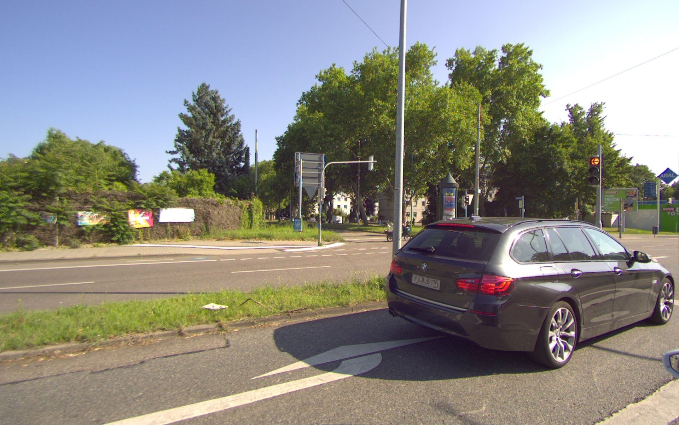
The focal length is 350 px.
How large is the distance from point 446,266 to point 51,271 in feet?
31.3

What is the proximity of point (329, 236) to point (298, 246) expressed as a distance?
6.65 m

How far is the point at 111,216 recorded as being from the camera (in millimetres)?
15777

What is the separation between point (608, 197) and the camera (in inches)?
1791

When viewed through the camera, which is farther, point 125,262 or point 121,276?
point 125,262

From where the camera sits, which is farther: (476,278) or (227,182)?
(227,182)

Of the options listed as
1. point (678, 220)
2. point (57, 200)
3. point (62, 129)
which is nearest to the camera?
point (57, 200)

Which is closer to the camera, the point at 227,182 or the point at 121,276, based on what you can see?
the point at 121,276

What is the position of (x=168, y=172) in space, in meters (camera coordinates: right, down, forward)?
(-14.68, -3.46, 29.46)

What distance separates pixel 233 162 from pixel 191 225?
65.9ft

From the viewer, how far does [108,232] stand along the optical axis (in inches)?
653

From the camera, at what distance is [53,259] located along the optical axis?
37.0 ft

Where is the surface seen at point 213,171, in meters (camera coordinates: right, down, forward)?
(-13.90, -4.52, 37.70)

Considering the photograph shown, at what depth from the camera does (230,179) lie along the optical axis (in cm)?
3375

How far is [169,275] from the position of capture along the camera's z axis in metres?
8.08

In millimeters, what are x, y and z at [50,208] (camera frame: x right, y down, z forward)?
(-11900, -242, 14202)

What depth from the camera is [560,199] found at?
1792 inches

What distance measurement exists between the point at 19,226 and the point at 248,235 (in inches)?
397

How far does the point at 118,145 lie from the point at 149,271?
43525mm

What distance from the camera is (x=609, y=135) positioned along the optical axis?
64057mm

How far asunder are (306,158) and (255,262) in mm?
15582

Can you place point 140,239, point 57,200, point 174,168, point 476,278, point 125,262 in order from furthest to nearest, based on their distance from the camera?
1. point 174,168
2. point 140,239
3. point 57,200
4. point 125,262
5. point 476,278

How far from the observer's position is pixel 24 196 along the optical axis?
1420 cm
